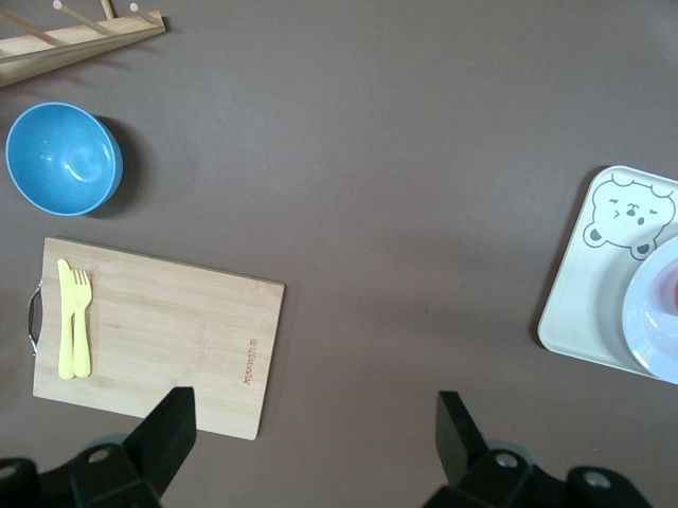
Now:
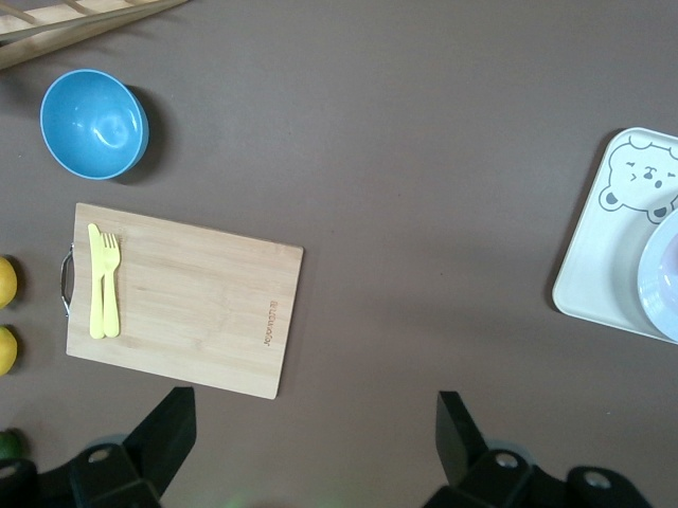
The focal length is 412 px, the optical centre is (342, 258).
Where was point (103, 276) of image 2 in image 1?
[73, 314]
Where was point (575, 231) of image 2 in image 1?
[560, 267]
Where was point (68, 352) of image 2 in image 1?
[35, 394]
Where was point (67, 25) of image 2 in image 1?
[35, 56]
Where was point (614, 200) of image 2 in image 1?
[598, 237]
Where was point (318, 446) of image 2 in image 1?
[300, 486]
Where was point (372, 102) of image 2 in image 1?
[354, 136]
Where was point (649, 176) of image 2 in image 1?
[632, 213]
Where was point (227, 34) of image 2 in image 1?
[205, 66]
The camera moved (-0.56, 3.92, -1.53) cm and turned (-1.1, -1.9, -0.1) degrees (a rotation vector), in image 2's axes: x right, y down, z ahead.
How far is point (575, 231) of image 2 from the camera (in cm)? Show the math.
Match in image 1: (560, 267)
Lens distortion: small
With the camera's turn undone = (560, 267) rotated by (1.1, 1.9, 0.1) degrees = (578, 260)
Parallax in y = 260 - 231 = 29 px
Pixels from centre = 260 - 258 = 2 px
Depth = (focal length * move down - pixels from centre * move ahead) / parallax = (412 * 3.92 - 2 * (-1.53)) / 29 = (1615.04 - (-3.06)) / 29 = 1618.1 / 29 = 55.8 cm
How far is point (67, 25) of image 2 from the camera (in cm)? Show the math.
Match in image 1: (35, 56)
Lens distortion: small
With the camera's turn undone = (35, 56) rotated by (1.1, 1.9, 0.1) degrees = (53, 51)
Parallax in y = 51 - 25 = 26 px
Pixels from centre = 51 - 258 = -207 px
Depth = (focal length * move down - pixels from centre * move ahead) / parallax = (412 * 3.92 - (-207) * (-1.53)) / 26 = (1615.04 - 316.71) / 26 = 1298.33 / 26 = 49.9 cm
